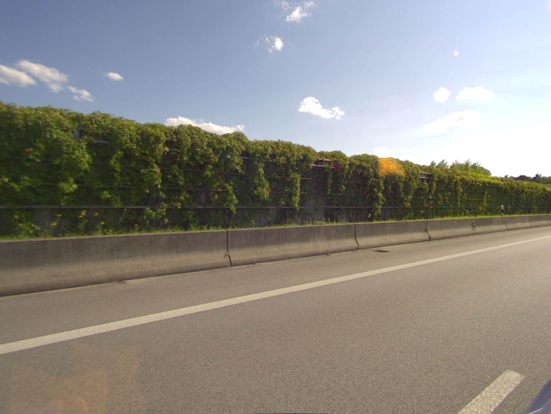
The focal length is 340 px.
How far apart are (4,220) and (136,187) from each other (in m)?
2.70

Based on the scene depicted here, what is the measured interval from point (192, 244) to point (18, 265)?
3139 millimetres

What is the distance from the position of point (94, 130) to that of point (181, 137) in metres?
2.07

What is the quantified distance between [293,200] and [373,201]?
4.91 meters

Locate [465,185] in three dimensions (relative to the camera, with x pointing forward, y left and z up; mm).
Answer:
(20889, -11946, 1292)

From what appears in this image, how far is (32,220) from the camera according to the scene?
301 inches

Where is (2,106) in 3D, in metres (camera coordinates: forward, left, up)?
(7.32, 5.62, 1.99)

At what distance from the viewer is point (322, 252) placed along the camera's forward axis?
34.0 feet

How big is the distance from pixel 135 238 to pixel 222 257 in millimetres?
2051

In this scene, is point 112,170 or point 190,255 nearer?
point 190,255

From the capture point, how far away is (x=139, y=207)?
8.95 meters

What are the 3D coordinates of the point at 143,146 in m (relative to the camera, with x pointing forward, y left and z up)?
(8.77, 3.30, 1.47)

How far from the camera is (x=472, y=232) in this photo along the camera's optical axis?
17113 mm

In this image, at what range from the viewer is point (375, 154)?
15.2 meters

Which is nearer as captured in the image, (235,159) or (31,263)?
(31,263)

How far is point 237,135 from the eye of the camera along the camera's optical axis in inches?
421

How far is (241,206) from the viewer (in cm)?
1082

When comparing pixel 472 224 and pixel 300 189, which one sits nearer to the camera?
pixel 300 189

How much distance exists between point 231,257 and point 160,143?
341 centimetres

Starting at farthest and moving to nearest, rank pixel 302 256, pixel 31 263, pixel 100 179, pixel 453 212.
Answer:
pixel 453 212 → pixel 302 256 → pixel 100 179 → pixel 31 263

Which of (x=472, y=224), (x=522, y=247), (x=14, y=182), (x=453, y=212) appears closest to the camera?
(x=14, y=182)

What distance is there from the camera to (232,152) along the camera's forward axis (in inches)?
406

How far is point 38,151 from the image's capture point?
7.50 meters
